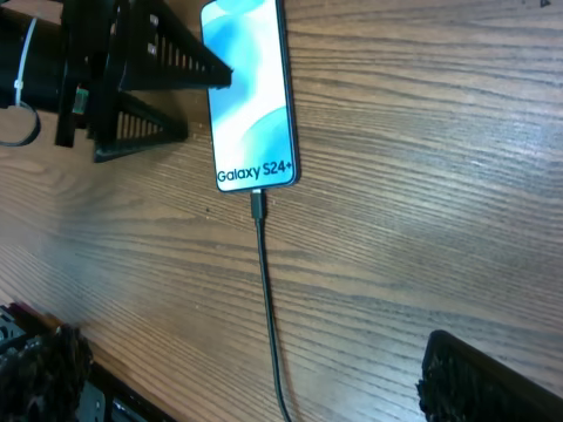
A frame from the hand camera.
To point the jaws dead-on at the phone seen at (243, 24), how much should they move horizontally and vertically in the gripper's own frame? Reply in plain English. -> Correction is 1.4 cm left and 8.0 cm up.
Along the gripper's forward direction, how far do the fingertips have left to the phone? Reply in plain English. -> It's 25.5 cm.
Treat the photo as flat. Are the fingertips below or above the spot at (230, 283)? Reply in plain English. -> The fingertips appear below the spot at (230, 283) in the photo.
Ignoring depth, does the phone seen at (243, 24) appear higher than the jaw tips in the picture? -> Yes.
